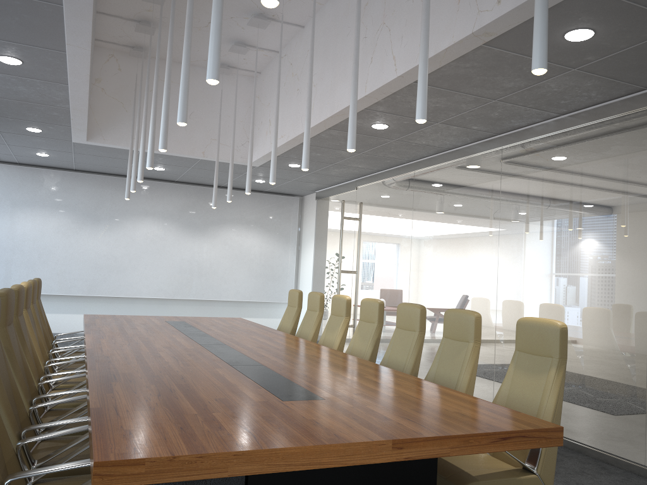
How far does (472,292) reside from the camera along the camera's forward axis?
732cm

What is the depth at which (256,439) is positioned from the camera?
2427 millimetres

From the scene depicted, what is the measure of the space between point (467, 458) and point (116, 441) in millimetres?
2419

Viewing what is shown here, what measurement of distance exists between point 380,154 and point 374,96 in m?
2.70

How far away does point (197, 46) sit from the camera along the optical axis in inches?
334

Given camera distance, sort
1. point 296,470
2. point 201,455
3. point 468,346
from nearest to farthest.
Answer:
point 201,455, point 296,470, point 468,346

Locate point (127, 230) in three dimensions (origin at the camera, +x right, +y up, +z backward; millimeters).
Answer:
(-4073, 243, -11633)

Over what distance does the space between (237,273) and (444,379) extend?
8.41m

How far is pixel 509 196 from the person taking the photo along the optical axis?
6807 millimetres

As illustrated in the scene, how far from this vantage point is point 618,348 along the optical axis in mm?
5289

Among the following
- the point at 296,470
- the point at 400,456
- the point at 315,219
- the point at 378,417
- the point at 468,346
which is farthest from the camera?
the point at 315,219

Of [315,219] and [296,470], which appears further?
[315,219]

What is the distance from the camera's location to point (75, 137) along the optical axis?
841cm

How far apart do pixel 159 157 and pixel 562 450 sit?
24.5 ft

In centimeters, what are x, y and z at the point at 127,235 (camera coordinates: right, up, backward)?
(-406, 14, -1164)

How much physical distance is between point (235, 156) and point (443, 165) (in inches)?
140

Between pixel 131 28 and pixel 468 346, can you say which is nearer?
pixel 468 346

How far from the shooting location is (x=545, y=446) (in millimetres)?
2900

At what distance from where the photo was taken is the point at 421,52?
356 centimetres

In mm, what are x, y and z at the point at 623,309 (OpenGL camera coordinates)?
(2824, -634, -5278)

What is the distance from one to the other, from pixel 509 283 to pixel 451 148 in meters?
2.17

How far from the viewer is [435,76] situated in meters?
5.13

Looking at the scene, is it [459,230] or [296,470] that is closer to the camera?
[296,470]
